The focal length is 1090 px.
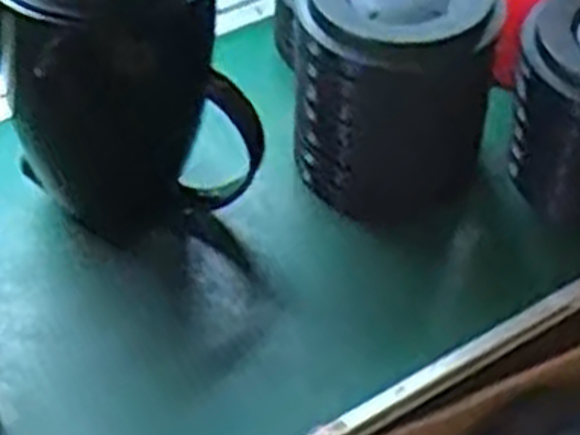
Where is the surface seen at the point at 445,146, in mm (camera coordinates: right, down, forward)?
(104, -48, 736)

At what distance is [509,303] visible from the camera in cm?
67.5

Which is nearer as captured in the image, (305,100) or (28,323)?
(28,323)

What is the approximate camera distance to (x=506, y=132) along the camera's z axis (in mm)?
739

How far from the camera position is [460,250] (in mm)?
708

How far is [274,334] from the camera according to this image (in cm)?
64.9

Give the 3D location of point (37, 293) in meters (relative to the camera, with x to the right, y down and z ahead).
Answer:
(-0.157, 0.047, 0.671)

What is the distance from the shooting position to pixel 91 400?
0.629 meters

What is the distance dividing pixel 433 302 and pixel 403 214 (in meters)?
0.092

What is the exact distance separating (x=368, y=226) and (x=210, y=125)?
0.472 ft

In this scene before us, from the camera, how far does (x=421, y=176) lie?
0.743 metres

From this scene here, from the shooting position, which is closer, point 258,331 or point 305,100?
point 258,331

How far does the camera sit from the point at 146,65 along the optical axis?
25.35 inches

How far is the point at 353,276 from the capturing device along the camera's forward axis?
70.9 centimetres

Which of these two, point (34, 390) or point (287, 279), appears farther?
point (287, 279)

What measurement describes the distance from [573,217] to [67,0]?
1.149 ft

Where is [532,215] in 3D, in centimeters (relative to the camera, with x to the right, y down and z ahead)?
(16.0, -0.1, 73.1)

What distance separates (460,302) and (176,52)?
0.231 metres

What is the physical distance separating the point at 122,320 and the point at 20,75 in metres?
0.163

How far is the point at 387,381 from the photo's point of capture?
63.2 centimetres

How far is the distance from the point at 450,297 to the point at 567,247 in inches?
3.45
